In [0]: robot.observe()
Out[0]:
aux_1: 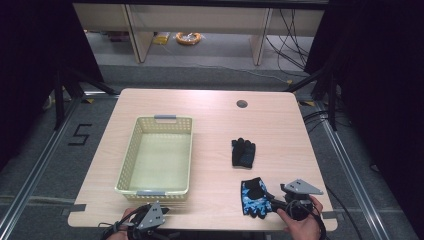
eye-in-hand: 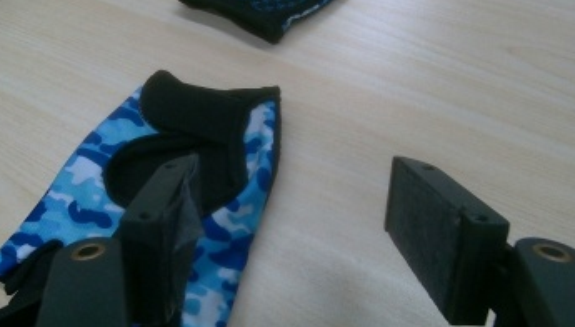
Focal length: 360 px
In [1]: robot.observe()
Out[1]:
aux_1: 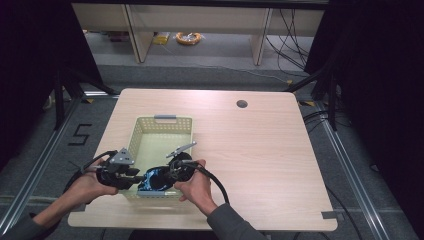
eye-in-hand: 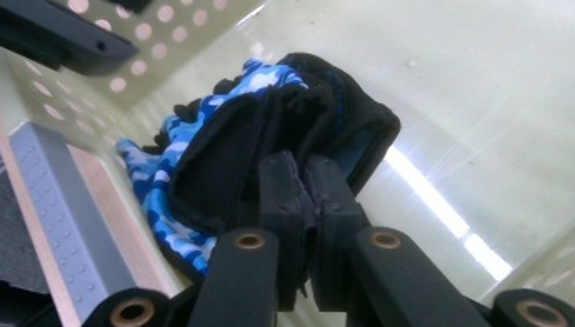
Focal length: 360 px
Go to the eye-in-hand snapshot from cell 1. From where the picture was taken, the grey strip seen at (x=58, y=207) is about 0.10 metres away.
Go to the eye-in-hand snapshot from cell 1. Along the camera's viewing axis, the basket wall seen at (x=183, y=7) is 0.19 metres out.
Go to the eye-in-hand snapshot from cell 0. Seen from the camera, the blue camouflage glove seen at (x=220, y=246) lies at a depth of 0.13 metres.
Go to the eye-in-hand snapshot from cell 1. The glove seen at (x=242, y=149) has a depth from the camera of 0.12 metres.
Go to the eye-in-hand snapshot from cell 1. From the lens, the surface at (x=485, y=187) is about 0.16 metres away.
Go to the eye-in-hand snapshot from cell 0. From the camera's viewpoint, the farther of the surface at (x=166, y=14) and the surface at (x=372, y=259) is the surface at (x=166, y=14).
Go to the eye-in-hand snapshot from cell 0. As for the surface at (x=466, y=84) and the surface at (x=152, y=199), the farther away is the surface at (x=466, y=84).
